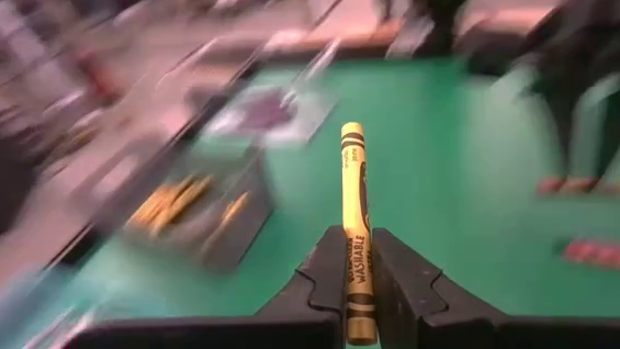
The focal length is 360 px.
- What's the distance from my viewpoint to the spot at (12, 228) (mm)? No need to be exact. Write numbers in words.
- two thousand eighty-one millimetres
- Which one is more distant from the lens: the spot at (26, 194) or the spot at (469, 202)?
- the spot at (26, 194)
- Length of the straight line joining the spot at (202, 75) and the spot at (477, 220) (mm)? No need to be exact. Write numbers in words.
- four hundred ninety-nine millimetres
